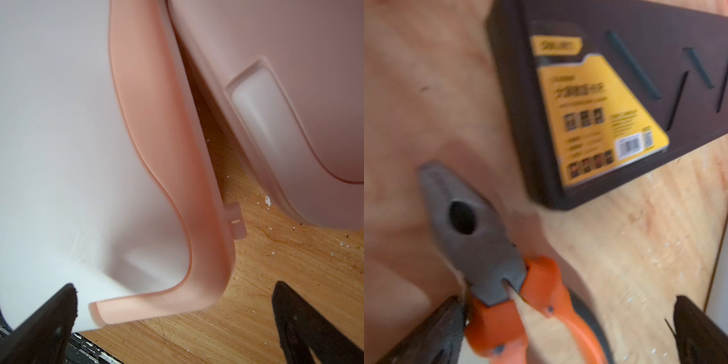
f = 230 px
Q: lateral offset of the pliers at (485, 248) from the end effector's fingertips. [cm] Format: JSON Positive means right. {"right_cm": -3.2}
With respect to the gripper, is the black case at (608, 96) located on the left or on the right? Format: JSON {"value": "right"}
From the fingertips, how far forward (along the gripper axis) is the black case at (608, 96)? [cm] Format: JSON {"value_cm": 5.4}
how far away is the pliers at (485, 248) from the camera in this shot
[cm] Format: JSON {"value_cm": 8.7}
